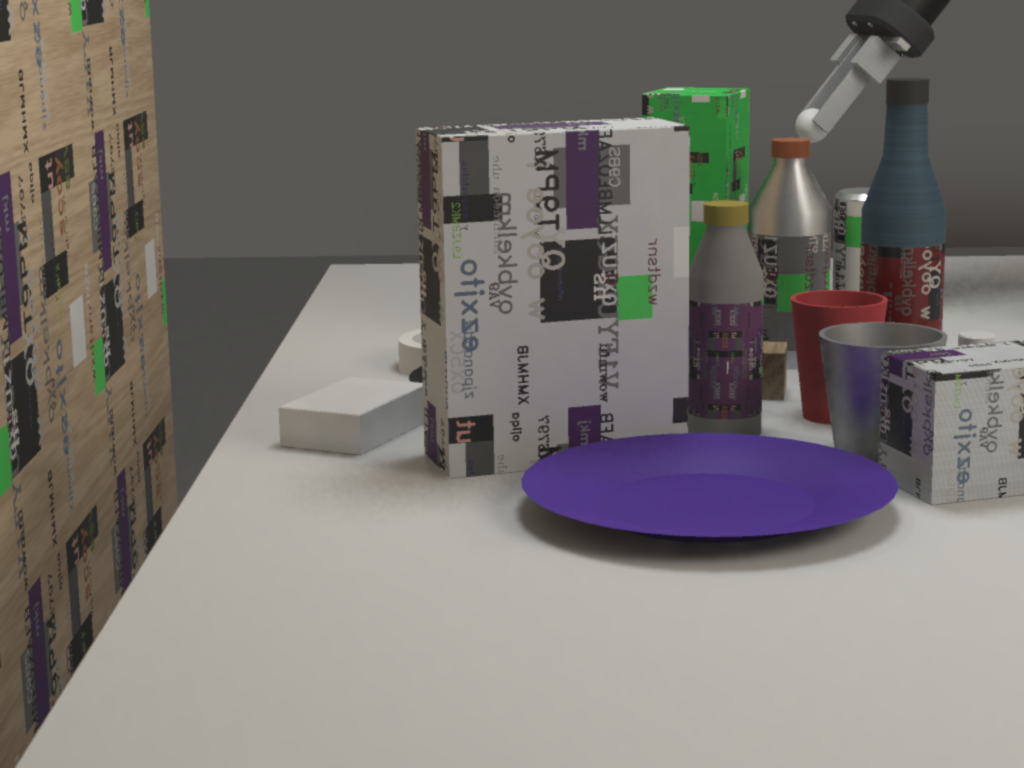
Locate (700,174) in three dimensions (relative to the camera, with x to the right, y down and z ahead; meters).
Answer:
(0.150, -0.167, 1.523)

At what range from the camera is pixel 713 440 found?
4.047 ft

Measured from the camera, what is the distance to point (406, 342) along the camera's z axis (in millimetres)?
1508

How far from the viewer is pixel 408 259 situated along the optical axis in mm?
5811

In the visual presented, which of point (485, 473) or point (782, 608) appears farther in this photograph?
point (485, 473)

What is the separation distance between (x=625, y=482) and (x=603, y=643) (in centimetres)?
26.6

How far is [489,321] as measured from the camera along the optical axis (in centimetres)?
119.7

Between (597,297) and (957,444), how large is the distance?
0.242 m

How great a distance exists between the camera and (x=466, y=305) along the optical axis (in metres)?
1.190

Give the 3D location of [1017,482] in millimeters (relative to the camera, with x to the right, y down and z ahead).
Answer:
(304, 59, 1153)

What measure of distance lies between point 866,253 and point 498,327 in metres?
0.322

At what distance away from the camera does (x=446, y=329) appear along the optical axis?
1.190m

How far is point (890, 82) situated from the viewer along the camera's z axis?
1.352m

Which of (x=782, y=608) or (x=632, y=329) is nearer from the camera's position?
(x=782, y=608)

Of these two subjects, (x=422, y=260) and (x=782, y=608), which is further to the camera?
(x=422, y=260)

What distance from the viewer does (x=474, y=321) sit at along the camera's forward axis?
1.194 m

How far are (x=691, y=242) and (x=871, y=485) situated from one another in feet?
1.469
